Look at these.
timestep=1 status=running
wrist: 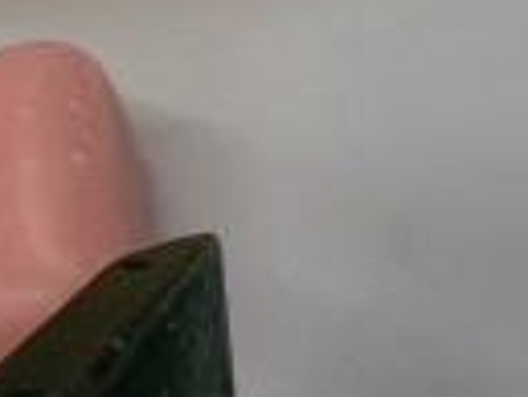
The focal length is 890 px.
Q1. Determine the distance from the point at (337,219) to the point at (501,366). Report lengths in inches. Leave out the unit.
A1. 1.5

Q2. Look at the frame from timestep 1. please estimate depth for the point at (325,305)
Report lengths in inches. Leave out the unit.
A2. 5.5

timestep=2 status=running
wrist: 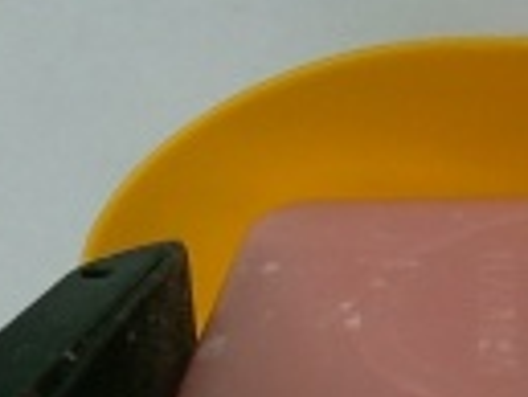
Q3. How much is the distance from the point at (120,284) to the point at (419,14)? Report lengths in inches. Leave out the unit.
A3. 4.6

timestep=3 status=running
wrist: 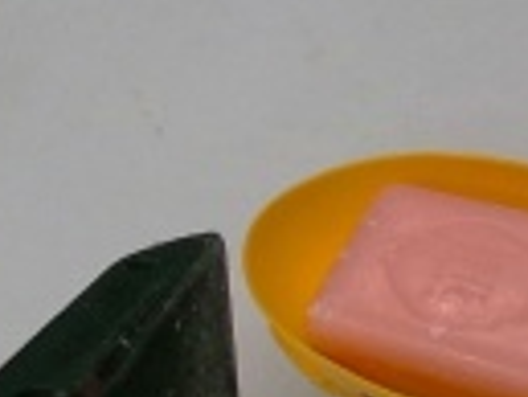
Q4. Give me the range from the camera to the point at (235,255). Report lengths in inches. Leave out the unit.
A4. 12.8

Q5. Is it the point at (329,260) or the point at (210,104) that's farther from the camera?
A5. point at (210,104)

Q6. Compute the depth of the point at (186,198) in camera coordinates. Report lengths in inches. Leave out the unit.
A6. 13.8

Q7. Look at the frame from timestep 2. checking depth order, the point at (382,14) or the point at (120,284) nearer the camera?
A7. point at (120,284)

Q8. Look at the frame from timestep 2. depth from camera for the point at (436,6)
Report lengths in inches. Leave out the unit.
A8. 7.2

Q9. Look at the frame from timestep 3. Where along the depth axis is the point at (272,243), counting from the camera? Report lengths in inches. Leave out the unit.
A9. 9.9

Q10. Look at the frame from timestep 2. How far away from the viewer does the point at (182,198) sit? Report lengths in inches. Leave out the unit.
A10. 5.0

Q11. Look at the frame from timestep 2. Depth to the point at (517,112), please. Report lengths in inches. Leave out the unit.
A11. 4.3

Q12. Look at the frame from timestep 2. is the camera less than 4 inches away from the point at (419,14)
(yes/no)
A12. no

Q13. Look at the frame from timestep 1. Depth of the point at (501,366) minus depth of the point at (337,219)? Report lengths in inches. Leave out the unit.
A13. -0.9

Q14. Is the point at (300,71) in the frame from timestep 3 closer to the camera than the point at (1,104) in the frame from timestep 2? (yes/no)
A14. no

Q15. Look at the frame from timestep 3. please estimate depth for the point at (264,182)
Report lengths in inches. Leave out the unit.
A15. 13.6

